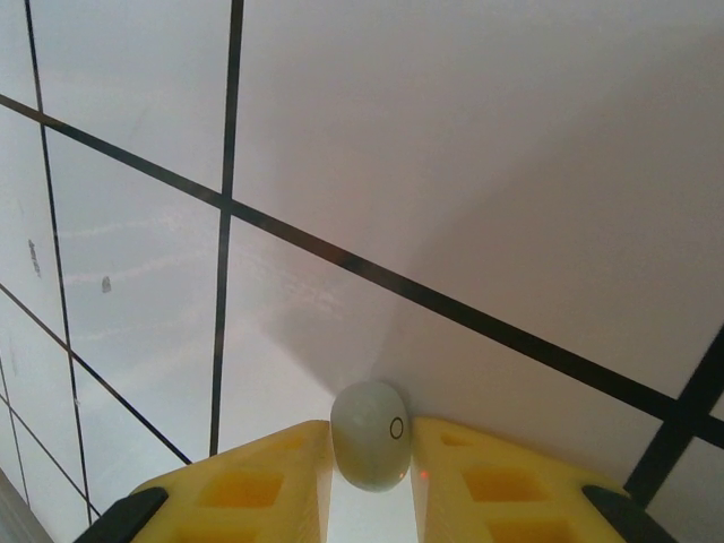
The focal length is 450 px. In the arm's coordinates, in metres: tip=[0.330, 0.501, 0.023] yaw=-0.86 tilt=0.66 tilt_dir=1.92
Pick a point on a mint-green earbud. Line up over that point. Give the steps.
Mint-green earbud: pixel (368, 432)
Spot straight below the gripper: (371, 441)
Error right in the picture ≈ 0.001 m
Error up in the picture ≈ 0.004 m
Picture right, in the arm's axes = (cos(yaw), sin(yaw)) = (cos(-0.86), sin(-0.86)) = (0.652, -0.758)
Picture up, in the arm's axes = (-sin(yaw), cos(yaw)) = (0.758, 0.652)
Move = error right × picture right + error up × picture up = 0.001 × (0.652, -0.758) + 0.004 × (0.758, 0.652) = (0.004, 0.002) m
Goal = tip + move = (0.330, 0.501) + (0.004, 0.002) = (0.334, 0.503) m
Length of the move = √(0.004² + 0.002²) = 0.004 m
Lined up already (within 0.02 m)? 0.004 < 0.02, so yes
